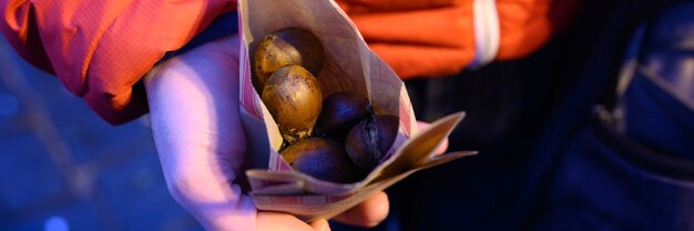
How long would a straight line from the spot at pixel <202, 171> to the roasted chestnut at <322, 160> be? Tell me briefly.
roughly 4.9 cm
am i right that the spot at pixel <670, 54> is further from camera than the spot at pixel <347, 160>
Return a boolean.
True
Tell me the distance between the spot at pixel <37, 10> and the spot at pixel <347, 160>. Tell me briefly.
~15.4 cm
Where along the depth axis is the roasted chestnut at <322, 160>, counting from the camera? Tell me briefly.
36.8 cm or so.
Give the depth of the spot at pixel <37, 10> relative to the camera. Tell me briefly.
Looks like 41.7 cm.
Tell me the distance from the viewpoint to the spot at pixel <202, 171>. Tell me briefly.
Approximately 38.1 cm.
